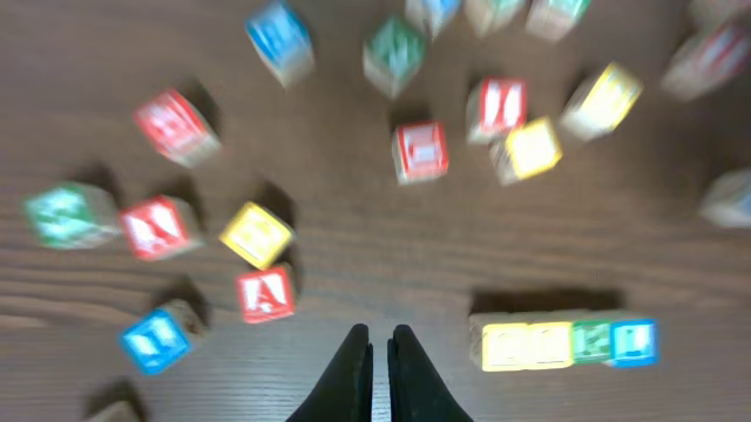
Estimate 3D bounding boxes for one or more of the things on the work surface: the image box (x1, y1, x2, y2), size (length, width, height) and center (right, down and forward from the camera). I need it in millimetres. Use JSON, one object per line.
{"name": "green letter block", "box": [26, 183, 120, 249], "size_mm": [37, 37, 31], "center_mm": [-186, 4, 241]}
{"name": "green letter block", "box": [364, 16, 426, 98], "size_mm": [39, 36, 31], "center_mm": [13, -103, 265]}
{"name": "yellow letter block", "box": [490, 117, 562, 185], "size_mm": [39, 34, 31], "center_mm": [103, -41, 271]}
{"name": "yellow letter block", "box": [582, 63, 642, 130], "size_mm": [73, 34, 31], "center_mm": [176, -88, 280]}

